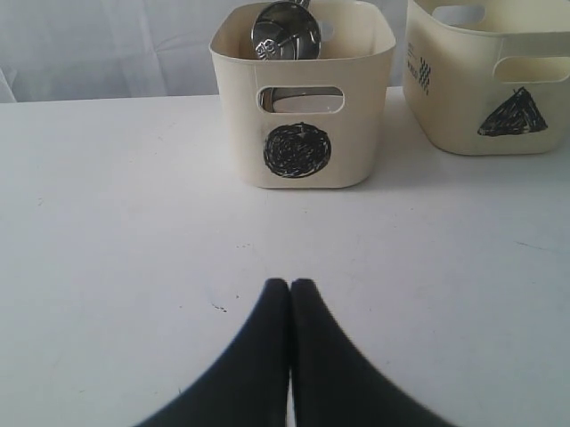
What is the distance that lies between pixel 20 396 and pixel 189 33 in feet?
1.919

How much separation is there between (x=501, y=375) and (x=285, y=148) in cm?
25.8

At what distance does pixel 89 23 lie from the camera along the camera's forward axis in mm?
713

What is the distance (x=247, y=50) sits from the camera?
535mm

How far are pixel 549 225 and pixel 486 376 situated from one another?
18.9 centimetres

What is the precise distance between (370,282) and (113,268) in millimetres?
218

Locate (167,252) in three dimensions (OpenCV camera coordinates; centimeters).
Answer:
(-10.4, 5.3, 39.5)

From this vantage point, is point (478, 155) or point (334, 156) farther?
point (478, 155)

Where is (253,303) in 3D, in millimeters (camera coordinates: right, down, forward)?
(-24, 85, 340)

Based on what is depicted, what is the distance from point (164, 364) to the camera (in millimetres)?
300

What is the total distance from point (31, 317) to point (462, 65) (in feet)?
1.479

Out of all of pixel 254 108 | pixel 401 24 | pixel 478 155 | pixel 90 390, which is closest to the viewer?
pixel 90 390

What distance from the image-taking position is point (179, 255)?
39.0cm

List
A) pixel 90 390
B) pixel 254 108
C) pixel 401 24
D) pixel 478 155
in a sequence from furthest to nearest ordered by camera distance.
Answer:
pixel 401 24 > pixel 478 155 > pixel 254 108 > pixel 90 390

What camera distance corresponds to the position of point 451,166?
495 millimetres

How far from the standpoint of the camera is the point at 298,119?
1.343 feet

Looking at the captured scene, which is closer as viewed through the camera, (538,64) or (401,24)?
(538,64)

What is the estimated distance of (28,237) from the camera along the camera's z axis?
0.421m

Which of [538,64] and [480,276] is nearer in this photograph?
[480,276]

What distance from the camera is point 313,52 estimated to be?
491 millimetres

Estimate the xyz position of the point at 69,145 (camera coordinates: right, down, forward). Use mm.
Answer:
(-280, -64, 579)

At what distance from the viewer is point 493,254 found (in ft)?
1.236

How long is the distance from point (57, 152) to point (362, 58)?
0.409m
